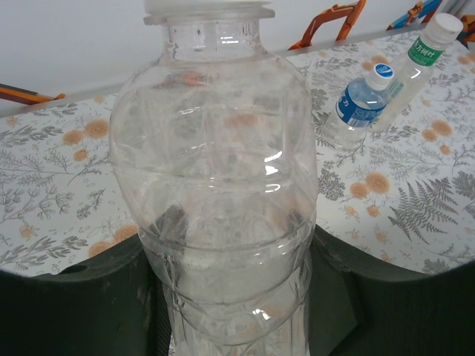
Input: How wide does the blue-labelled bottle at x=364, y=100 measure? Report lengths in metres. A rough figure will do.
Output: 0.06 metres
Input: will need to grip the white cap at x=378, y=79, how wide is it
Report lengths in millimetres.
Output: 29 millimetres
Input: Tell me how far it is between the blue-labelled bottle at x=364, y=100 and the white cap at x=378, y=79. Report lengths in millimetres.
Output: 34 millimetres
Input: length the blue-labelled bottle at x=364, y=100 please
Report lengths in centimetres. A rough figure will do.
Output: 16 centimetres
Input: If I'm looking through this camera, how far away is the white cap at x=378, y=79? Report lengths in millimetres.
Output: 392 millimetres
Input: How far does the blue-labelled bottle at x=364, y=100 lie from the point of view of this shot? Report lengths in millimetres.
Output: 417 millimetres
